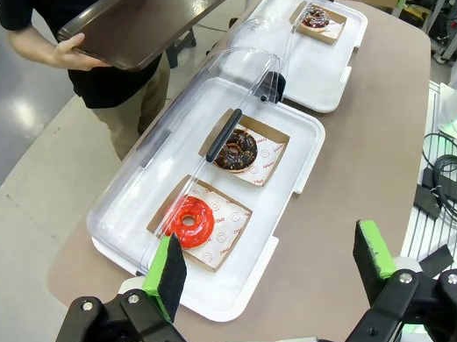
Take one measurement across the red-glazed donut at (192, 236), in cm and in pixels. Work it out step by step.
True span: about 7.4 cm
Opposite edges: (175, 215), (211, 233)
Span in the image = sqrt((211 - 175)^2 + (233 - 215)^2) = 40 px
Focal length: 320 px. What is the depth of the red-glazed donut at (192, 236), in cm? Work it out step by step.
Depth = focal length * true span / span in the image = 320 * 7.4 / 40 = 59.2 cm
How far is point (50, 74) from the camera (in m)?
1.93
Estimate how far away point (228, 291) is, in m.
0.51
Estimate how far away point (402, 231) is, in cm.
62.6
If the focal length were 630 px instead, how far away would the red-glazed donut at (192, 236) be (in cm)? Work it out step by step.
Depth = focal length * true span / span in the image = 630 * 7.4 / 40 = 116.5 cm
